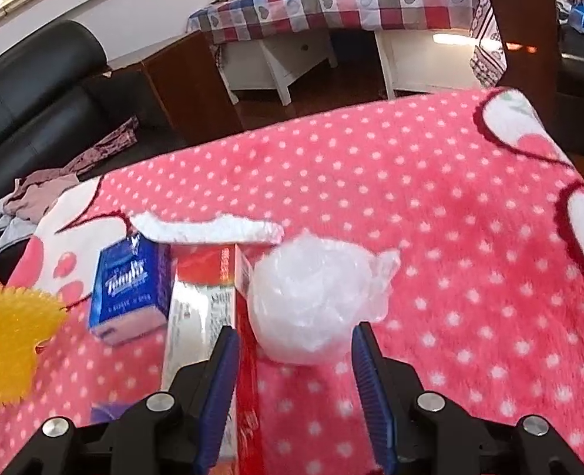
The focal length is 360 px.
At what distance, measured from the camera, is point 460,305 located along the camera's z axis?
0.536 ft

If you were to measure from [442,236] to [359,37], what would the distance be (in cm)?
178.3

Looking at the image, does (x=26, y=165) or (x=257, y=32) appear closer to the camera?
(x=26, y=165)

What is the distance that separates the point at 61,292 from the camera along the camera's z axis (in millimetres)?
269

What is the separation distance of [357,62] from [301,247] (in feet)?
6.081

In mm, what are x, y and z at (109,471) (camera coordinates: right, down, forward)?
(-42, 54, 63)

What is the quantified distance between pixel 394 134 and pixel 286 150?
0.088 meters

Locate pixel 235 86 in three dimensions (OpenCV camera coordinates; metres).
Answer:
(-0.278, -0.746, 1.674)

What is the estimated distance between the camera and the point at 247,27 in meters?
1.300

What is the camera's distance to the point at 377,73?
1.558 metres

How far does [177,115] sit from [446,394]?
0.801 m

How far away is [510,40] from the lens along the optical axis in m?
0.725

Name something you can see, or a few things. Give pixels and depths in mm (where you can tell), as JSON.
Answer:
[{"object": "white wrapper strip", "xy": [211, 230], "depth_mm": 211}, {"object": "checked-cloth table", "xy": [341, 0], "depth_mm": 999}, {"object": "blue tissue pack", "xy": [129, 291], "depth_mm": 204}, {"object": "crumpled clear plastic bag", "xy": [311, 294]}, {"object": "black sofa", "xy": [17, 106], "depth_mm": 852}]

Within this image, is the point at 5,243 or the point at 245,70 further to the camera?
the point at 245,70

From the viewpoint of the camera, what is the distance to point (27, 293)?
0.149 m

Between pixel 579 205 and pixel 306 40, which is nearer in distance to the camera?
pixel 579 205

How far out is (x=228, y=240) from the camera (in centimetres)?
20.8

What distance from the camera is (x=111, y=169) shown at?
0.750 metres
